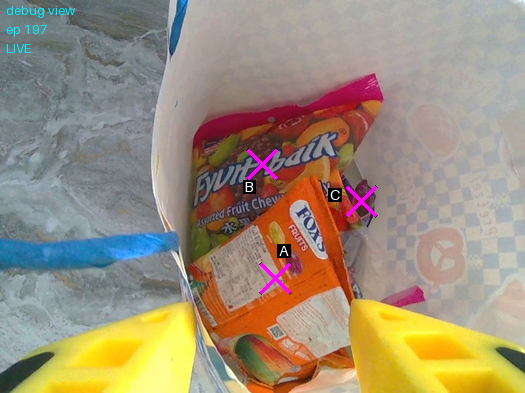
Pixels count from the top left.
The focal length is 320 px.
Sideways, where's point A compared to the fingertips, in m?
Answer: 0.004 meters to the right.
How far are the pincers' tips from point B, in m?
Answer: 0.197 meters.
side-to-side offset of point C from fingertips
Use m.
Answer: 0.094 meters to the right.
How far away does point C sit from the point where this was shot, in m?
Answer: 0.332 meters.
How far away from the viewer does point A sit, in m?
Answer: 0.234 meters.
